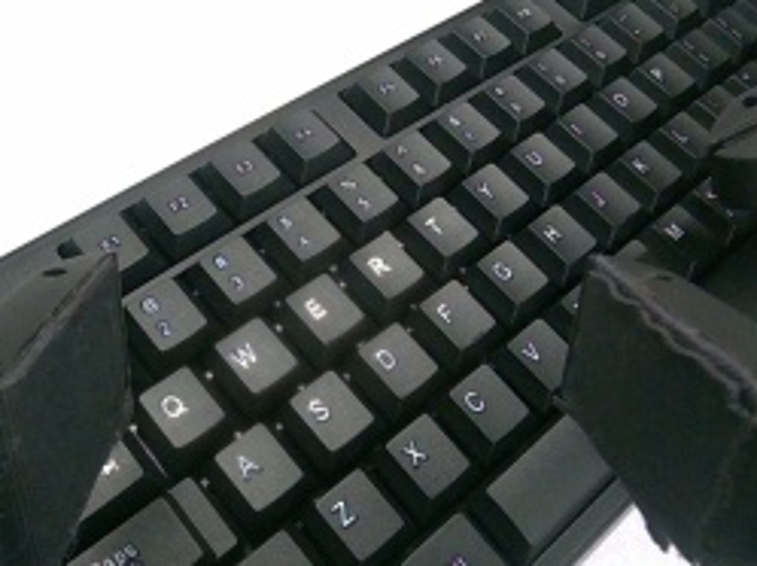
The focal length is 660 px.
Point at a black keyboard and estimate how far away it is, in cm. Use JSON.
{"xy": [354, 491], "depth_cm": 12.9}
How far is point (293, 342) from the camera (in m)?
0.14
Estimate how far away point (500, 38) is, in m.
0.19
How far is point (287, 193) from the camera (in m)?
0.16
